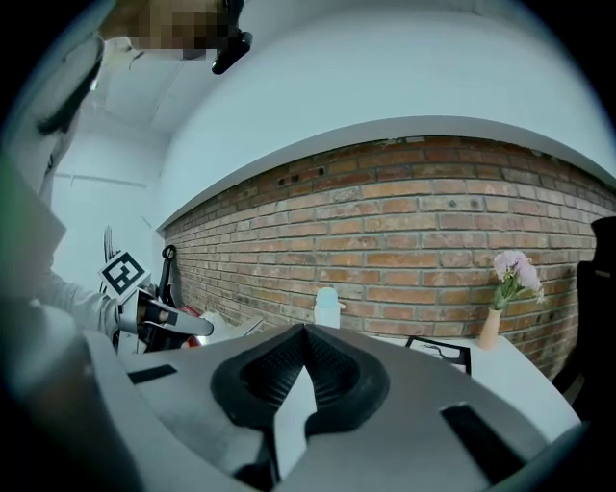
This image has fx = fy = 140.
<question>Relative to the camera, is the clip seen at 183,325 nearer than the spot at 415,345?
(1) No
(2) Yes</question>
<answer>2</answer>
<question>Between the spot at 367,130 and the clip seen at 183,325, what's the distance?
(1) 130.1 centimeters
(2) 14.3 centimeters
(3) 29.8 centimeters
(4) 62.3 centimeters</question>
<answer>4</answer>
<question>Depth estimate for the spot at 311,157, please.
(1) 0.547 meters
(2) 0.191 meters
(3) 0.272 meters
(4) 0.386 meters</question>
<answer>1</answer>
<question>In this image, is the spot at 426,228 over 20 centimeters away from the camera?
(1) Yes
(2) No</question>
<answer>1</answer>
